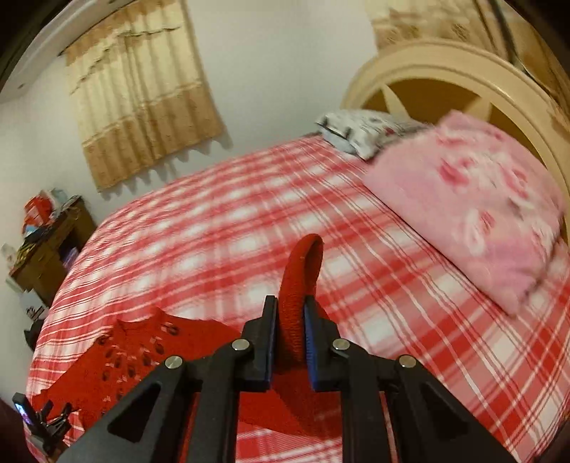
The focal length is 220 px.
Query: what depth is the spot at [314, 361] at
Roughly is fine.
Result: 0.07 metres
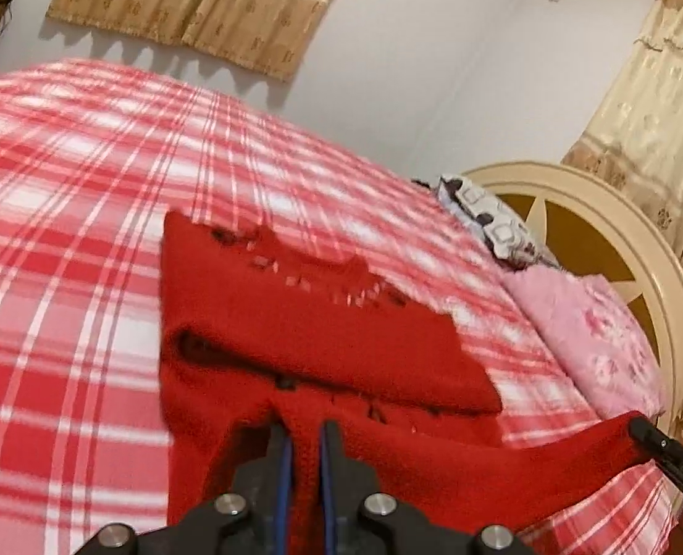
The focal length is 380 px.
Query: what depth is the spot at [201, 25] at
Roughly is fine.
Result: 1.56 metres
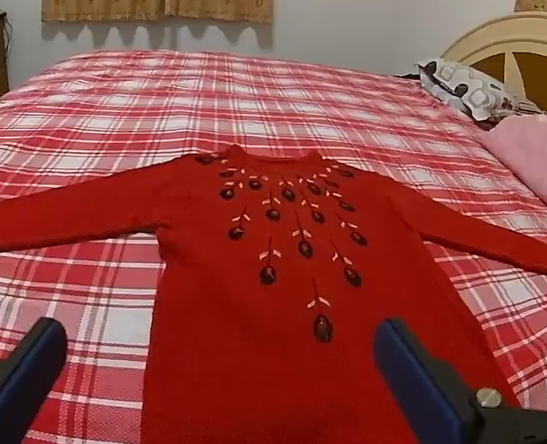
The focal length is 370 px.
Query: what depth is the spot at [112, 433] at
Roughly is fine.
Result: 0.23 metres
